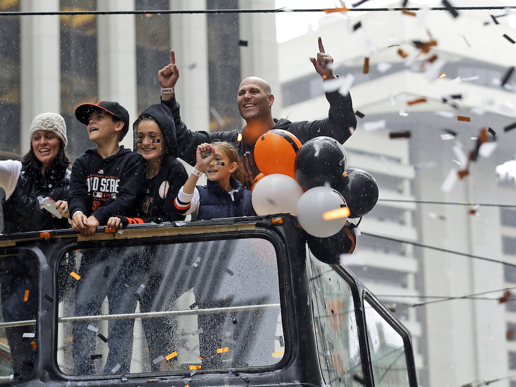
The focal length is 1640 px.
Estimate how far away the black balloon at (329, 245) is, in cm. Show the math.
Edge pixels: (309, 249), (358, 233)
Real size: about 26.6 cm
Size in pixels = sqrt((358 - 309)^2 + (249 - 233)^2) = 52 px
Depth = focal length * real size / size in pixels = 1640 * 26.6 / 52 = 838.9 cm
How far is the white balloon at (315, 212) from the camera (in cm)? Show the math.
Edge pixels: (321, 186), (321, 237)
Real size: about 25.8 cm
Size in pixels = 237 - 186 = 51 px
Depth = focal length * real size / size in pixels = 1640 * 25.8 / 51 = 829.6 cm
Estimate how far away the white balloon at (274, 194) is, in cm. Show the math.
Edge pixels: (251, 192), (303, 192)
Real size: about 27.1 cm
Size in pixels = 303 - 251 = 52 px
Depth = focal length * real size / size in pixels = 1640 * 27.1 / 52 = 854.7 cm
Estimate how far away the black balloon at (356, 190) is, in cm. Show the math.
Edge pixels: (346, 169), (369, 211)
Real size: about 26.1 cm
Size in pixels = sqrt((369 - 346)^2 + (211 - 169)^2) = 48 px
Depth = focal length * real size / size in pixels = 1640 * 26.1 / 48 = 891.8 cm
